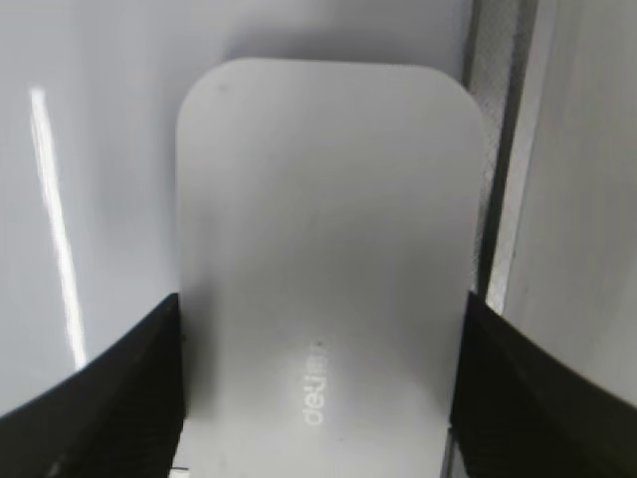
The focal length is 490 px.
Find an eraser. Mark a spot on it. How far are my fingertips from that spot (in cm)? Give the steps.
Where the fingertips would meet: pixel (316, 323), depth ≈ 12.1 cm
Eraser: pixel (328, 220), depth ≈ 9.8 cm
Forward = object depth - fingertip depth = 9.8 - 12.1 = -2.3 cm
Right of the fingertips ≈ 0.3 cm
Down from the fingertips ≈ -2.6 cm
Total distance = sqrt(forward^2 + right^2 + down^2) = sqrt((-2.3)^2 + 0.3^2 + (-2.6)^2) = 3.5 cm
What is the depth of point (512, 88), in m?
0.121
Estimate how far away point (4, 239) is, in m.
0.149
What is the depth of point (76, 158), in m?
0.139
